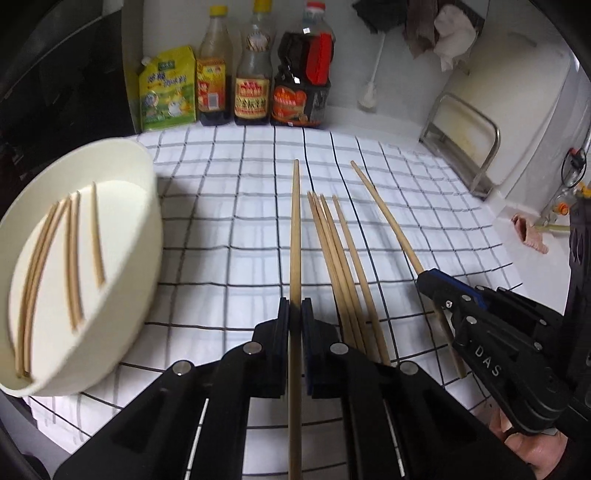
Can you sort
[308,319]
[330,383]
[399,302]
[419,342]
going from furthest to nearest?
[399,302] > [419,342] > [308,319] > [330,383]

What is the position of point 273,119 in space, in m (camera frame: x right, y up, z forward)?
(-0.040, 0.236, 0.367)

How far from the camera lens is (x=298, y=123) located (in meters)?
0.35

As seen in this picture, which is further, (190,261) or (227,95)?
(227,95)

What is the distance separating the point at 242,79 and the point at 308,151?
17.9 centimetres

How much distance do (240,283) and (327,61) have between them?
0.35 metres

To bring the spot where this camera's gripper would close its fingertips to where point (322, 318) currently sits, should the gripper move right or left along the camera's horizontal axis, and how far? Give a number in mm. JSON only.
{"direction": "right", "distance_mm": 23}

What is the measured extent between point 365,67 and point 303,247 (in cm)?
41.9

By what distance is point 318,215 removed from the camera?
9.84 inches

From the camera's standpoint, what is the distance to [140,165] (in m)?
0.18

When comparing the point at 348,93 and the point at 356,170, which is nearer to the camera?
the point at 356,170

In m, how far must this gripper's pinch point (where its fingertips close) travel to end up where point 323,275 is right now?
0.08

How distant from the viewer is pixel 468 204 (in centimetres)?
31.3

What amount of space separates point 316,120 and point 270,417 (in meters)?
0.42

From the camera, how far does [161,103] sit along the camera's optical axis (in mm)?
327

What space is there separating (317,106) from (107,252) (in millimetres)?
372

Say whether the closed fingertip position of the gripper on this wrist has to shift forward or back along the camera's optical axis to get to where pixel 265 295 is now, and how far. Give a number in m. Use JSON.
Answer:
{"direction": "forward", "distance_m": 0.057}

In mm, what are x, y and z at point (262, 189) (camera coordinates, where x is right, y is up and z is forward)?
(-39, 71, 267)

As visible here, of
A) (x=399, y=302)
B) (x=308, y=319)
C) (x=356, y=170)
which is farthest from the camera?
(x=356, y=170)

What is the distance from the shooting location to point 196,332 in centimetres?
15.8

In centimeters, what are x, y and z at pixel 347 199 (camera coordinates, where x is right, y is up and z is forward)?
(6.7, 6.2, 27.8)

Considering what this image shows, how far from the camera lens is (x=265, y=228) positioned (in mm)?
231

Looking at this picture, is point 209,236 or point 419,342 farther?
point 209,236

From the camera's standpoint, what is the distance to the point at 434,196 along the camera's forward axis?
31.8cm

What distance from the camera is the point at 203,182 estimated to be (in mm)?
262

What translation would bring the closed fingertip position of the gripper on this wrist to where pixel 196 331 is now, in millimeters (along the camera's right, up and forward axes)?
(-77, -31, 28)

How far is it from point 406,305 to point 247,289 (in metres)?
0.15
